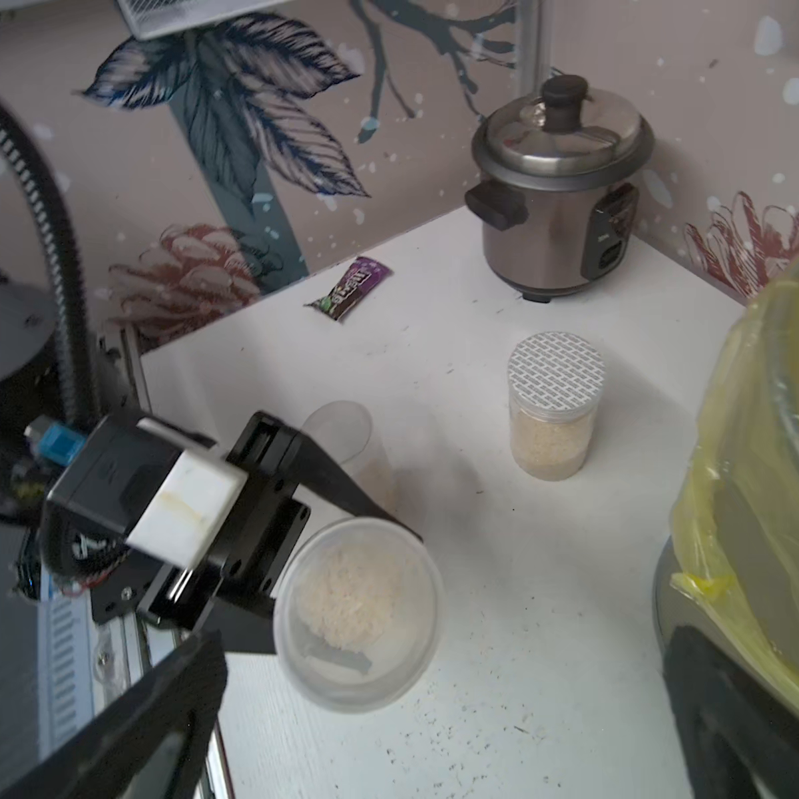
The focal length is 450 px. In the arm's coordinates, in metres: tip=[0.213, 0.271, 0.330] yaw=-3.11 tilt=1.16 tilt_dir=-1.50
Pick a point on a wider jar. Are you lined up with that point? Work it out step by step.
Wider jar: at (557, 364)
Where the gripper would land if lowered straight down: (487, 755)
Gap right in the picture ≈ 0.078 m
Gap up in the picture ≈ 0.249 m
Picture right, in the arm's axes = (cos(yaw), sin(yaw)) = (cos(-3.11), sin(-3.11)) = (-1.000, -0.032)
Picture up, in the arm's axes = (-sin(yaw), cos(yaw)) = (0.032, -1.000)
Move = gap right × picture right + gap up × picture up = 0.078 × (-1.000, -0.032) + 0.249 × (0.032, -1.000) = (-0.070, -0.251) m
Target = tip + move = (0.213, 0.271) + (-0.070, -0.251) = (0.143, 0.020) m
Distance to move = √((-0.070)² + (-0.251)²) = 0.261 m
Lined up (within 0.02 m)? 0.261 ≥ 0.02, so no
